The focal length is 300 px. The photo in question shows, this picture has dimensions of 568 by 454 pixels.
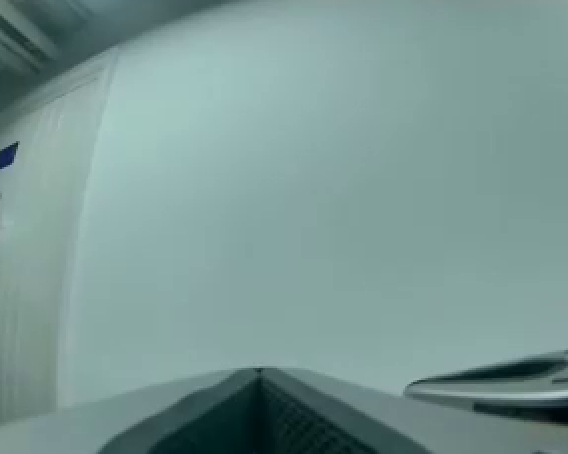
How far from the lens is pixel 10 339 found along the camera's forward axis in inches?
18.47

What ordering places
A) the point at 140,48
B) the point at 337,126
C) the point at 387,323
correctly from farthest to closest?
the point at 140,48 → the point at 337,126 → the point at 387,323

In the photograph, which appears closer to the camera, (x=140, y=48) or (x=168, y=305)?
(x=168, y=305)

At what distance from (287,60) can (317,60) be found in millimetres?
48

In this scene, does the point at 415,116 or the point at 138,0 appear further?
the point at 138,0

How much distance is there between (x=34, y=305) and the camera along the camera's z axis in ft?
1.534

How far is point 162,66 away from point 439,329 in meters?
0.622

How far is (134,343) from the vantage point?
15.77 inches

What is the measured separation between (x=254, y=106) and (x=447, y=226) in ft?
1.037

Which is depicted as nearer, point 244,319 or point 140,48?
point 244,319

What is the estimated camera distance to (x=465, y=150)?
1.160 ft

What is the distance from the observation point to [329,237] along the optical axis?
370mm

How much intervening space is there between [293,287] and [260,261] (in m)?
0.055

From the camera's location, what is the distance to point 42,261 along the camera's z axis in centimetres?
48.3

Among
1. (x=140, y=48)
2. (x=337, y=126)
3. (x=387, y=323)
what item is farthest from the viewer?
(x=140, y=48)

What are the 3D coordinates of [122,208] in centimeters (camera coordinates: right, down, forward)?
(-26.8, -3.2, 45.8)

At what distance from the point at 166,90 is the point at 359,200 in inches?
15.45

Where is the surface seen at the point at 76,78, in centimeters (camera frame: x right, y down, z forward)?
(-48.9, -35.9, 57.9)

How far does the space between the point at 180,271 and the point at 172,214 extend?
8.9 centimetres

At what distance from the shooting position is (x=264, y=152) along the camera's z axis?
41.7 centimetres

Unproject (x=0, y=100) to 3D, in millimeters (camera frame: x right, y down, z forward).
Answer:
(-897, -412, 684)

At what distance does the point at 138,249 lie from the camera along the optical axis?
1.419ft

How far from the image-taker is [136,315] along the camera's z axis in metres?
0.410
